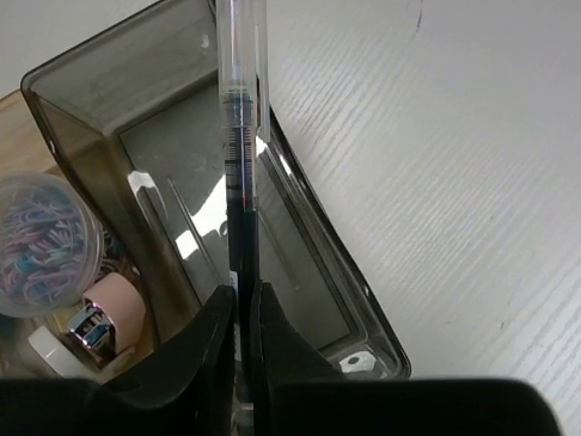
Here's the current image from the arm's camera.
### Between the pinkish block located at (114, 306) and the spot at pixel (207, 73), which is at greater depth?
the spot at pixel (207, 73)

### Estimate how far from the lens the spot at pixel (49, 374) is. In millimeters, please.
about 168 mm

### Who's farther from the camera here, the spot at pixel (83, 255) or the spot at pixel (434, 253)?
the spot at pixel (434, 253)

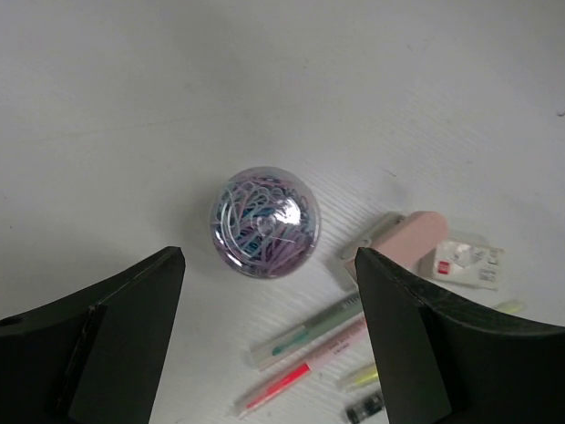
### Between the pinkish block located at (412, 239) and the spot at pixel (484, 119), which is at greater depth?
the spot at pixel (484, 119)

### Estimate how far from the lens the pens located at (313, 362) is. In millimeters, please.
about 230 mm

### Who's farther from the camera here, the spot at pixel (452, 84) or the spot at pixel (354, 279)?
the spot at pixel (452, 84)

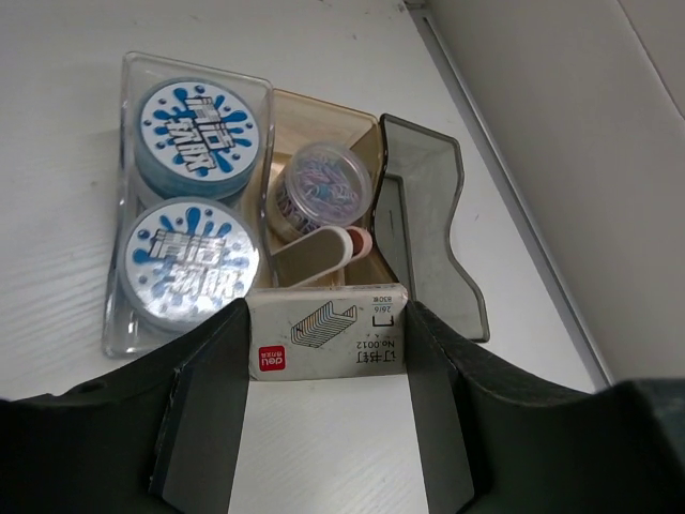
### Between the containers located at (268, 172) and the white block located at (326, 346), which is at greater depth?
the containers

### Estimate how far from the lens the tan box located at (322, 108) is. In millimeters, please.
about 275 mm

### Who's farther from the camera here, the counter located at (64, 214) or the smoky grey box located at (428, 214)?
the smoky grey box

